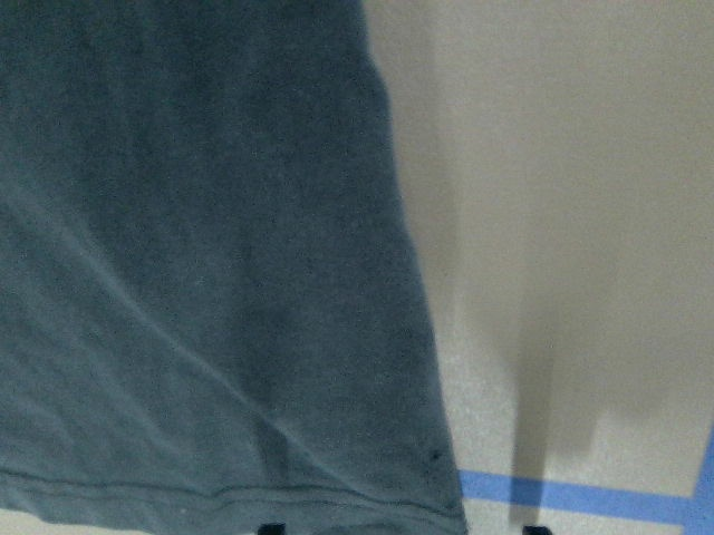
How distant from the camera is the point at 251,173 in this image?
13.0 centimetres

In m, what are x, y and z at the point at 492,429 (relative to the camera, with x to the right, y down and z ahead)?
(0.038, 0.046, 0.144)

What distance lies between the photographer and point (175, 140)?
13.1 cm

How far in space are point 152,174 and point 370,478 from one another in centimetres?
10.6

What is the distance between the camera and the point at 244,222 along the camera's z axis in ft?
0.445

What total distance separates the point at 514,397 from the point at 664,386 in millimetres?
36

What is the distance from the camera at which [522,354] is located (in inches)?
5.28

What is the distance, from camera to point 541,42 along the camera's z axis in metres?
0.107

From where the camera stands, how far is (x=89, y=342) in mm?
162

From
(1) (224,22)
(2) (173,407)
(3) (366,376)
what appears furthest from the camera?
(2) (173,407)

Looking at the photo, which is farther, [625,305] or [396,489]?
[396,489]

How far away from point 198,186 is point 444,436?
9.7cm

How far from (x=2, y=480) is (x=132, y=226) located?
0.434ft

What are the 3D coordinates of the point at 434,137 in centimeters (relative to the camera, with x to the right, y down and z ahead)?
(1.8, -3.0, 11.9)

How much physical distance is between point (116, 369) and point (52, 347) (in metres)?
0.023

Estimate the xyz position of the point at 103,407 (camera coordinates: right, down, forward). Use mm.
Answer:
(-85, 47, 172)

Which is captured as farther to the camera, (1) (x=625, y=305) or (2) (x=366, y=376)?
(2) (x=366, y=376)

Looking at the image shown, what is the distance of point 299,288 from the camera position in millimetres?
139

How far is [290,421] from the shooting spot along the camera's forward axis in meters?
0.153

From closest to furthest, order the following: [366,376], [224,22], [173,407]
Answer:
[224,22] < [366,376] < [173,407]

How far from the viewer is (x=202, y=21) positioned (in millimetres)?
119

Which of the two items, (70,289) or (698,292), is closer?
(698,292)

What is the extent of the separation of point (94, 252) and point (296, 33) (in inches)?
3.28
